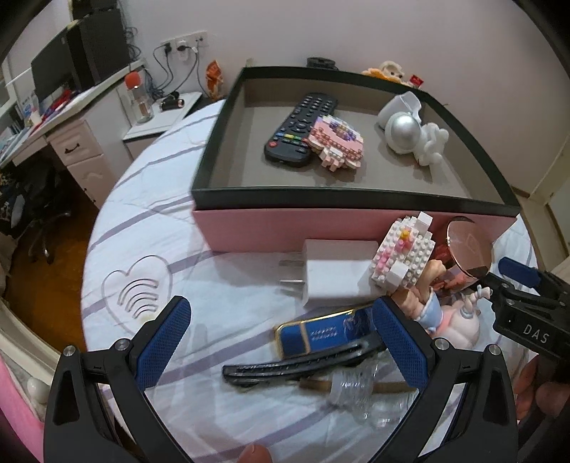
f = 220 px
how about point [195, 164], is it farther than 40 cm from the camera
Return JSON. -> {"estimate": false}
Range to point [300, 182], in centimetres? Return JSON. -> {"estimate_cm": 18.1}
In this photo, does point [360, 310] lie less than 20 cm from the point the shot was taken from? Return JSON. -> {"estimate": true}
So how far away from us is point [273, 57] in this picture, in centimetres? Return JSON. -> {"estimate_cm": 79.4}
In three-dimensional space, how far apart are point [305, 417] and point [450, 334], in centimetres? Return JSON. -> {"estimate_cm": 9.8}
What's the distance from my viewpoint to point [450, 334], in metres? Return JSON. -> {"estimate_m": 0.092}
